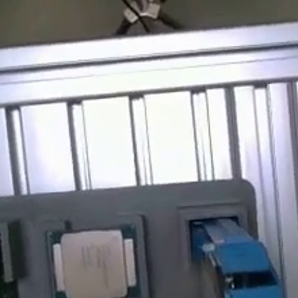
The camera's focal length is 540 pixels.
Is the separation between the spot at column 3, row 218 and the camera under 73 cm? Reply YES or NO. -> YES
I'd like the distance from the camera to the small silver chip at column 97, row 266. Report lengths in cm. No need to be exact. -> 32 cm
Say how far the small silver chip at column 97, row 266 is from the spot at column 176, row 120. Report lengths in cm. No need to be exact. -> 10 cm
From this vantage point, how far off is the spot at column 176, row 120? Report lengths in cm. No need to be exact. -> 34 cm
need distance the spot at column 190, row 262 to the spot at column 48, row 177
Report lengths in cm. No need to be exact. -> 10 cm
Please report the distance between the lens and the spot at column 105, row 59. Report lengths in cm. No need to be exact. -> 35 cm
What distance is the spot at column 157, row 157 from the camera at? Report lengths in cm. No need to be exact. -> 34 cm
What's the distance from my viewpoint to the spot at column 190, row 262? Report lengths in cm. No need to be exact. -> 33 cm
